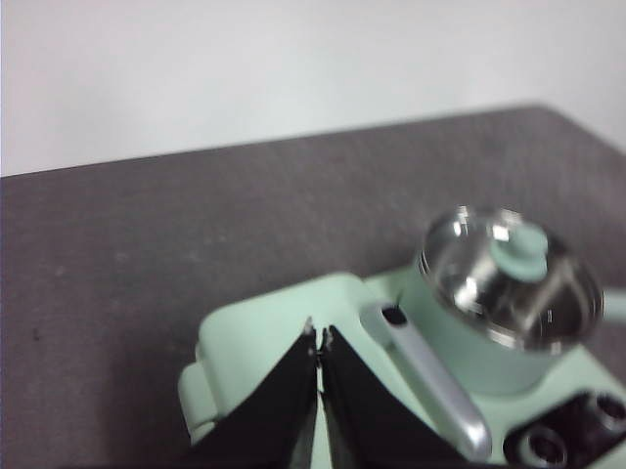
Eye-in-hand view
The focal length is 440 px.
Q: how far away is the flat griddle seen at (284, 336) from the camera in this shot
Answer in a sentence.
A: From the lens, the flat griddle seen at (284, 336) is about 37.5 centimeters away.
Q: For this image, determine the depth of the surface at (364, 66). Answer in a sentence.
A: The surface at (364, 66) appears at a camera distance of 74.8 centimeters.
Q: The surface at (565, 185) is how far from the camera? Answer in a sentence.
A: In camera coordinates, the surface at (565, 185) has a depth of 78.2 centimeters.
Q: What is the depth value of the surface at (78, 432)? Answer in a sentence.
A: The surface at (78, 432) sits 38.2 centimeters from the camera.
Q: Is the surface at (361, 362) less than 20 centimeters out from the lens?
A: Yep
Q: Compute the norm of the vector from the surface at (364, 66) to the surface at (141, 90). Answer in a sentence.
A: The vector from the surface at (364, 66) to the surface at (141, 90) has a length of 35.8 centimeters.
